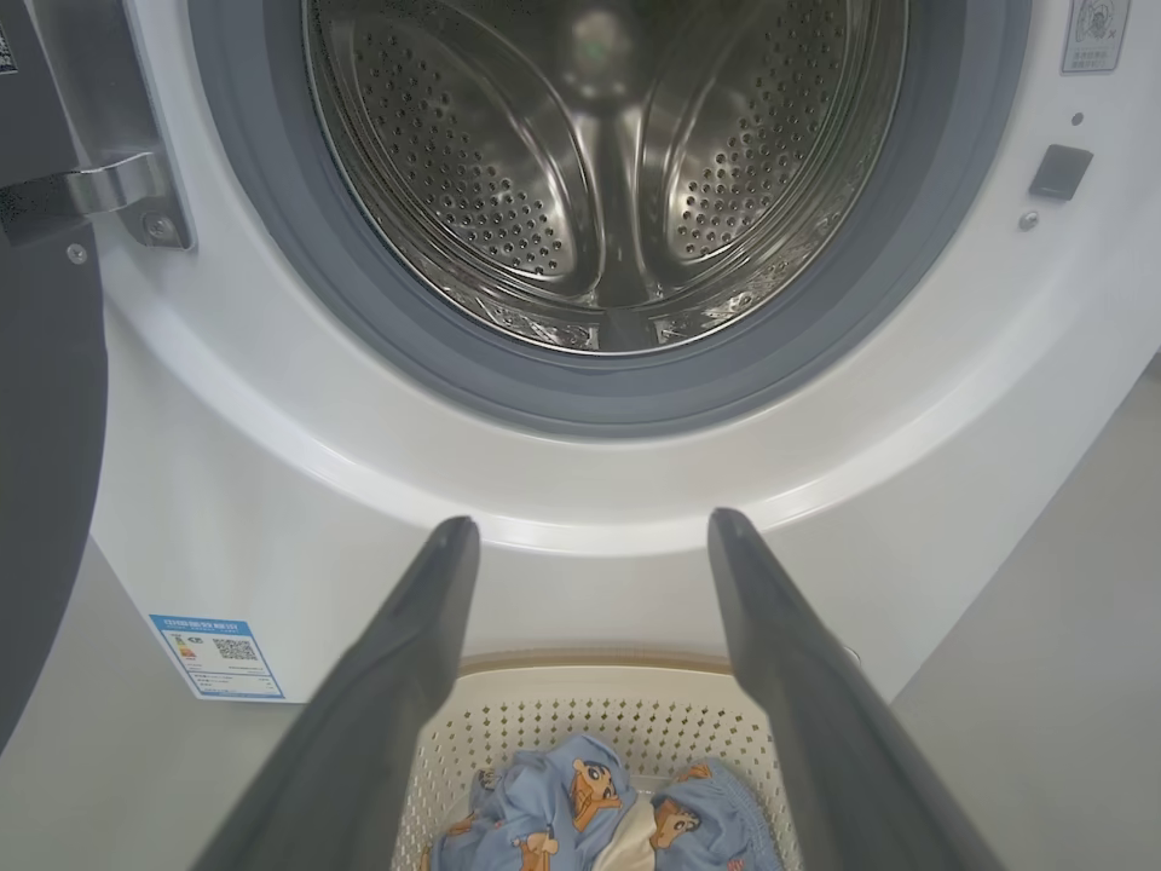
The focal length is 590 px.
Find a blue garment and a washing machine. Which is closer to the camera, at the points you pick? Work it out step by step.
Blue garment: pixel (710, 820), depth ~ 40.4 cm
Washing machine: pixel (345, 270), depth ~ 27.7 cm
Depths: 27.7 < 40.4
Closer to the camera: washing machine
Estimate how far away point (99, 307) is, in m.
0.23
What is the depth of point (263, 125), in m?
0.24
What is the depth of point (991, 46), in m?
0.23
